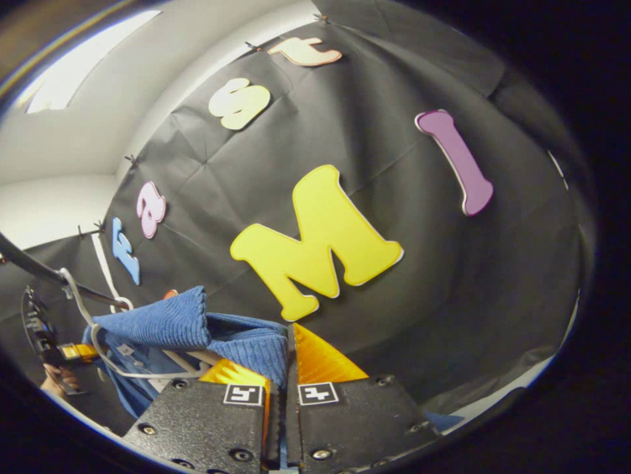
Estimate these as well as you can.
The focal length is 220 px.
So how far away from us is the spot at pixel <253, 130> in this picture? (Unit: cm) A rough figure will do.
55 cm

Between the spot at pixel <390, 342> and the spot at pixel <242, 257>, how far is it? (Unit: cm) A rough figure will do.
48 cm

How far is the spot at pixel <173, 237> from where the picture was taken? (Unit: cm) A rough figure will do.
62 cm

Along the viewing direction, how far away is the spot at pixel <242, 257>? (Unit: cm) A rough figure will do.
54 cm

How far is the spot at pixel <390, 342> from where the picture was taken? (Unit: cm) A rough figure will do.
47 cm

